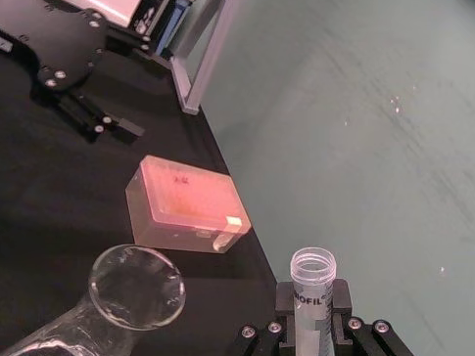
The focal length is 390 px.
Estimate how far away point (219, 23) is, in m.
0.587
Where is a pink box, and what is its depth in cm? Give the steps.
Position in the image: (185, 206)
Edge pixels: (126, 195), (249, 226)
Apparent span = sqrt((249 - 126)^2 + (226 - 195)^2) = 127 px
True span: about 13.8 cm
Distance = focal length * true span / apparent span = 390 * 13.8 / 127 = 42.4 cm
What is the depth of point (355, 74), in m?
0.914
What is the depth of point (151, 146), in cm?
51.5
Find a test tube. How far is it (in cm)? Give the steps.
Position in the image: (313, 267)
Edge pixels: (295, 309), (331, 309)
Apparent span = 331 - 295 = 36 px
True span: about 1.4 cm
Distance = focal length * true span / apparent span = 390 * 1.4 / 36 = 15.2 cm
